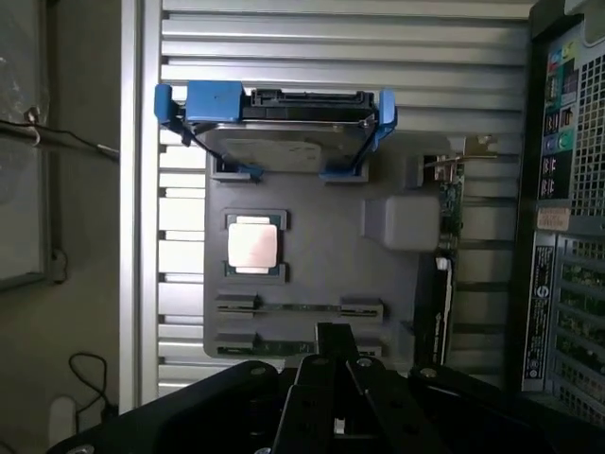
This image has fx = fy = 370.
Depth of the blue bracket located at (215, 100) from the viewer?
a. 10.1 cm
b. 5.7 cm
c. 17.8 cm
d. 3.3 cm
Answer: c. 17.8 cm
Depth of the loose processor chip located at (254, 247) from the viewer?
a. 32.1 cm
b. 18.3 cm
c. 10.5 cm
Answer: a. 32.1 cm
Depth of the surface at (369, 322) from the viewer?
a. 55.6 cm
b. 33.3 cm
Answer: b. 33.3 cm
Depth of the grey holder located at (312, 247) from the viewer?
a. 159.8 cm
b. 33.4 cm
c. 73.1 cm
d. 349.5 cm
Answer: b. 33.4 cm
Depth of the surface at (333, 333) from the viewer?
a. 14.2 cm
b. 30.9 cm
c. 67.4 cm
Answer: a. 14.2 cm
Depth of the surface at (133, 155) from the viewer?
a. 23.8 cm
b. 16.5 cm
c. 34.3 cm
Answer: c. 34.3 cm
